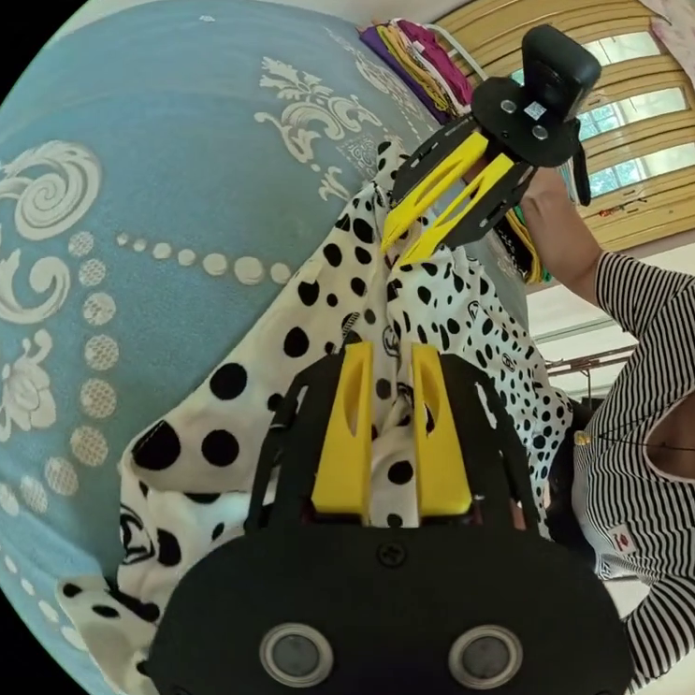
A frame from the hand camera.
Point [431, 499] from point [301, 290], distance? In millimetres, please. 127 millimetres
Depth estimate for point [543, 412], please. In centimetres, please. 36.0 centimetres
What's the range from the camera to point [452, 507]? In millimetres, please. 56 millimetres
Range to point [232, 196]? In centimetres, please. 13.8 centimetres
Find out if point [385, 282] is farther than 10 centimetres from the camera Yes
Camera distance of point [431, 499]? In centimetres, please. 5.9 centimetres
